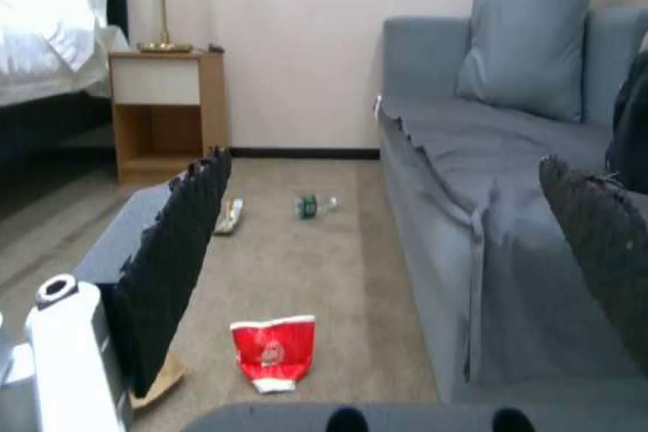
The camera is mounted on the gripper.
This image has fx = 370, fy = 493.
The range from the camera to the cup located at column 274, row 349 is 74.2 cm.
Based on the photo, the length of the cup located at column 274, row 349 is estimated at 15.2 cm.
